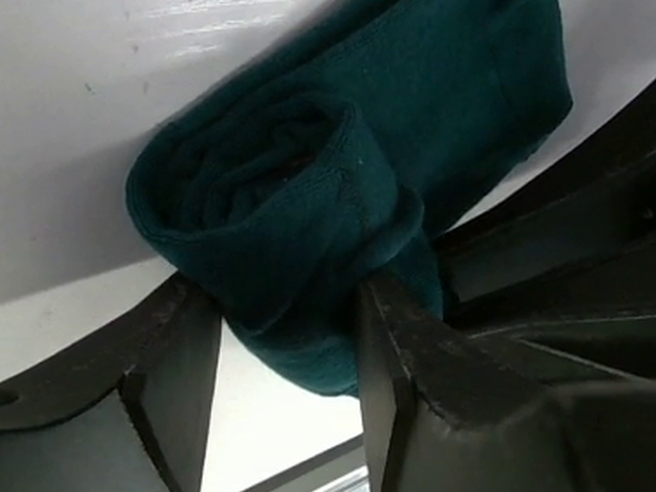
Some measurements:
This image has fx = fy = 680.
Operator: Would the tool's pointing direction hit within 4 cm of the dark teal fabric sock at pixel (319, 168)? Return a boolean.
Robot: true
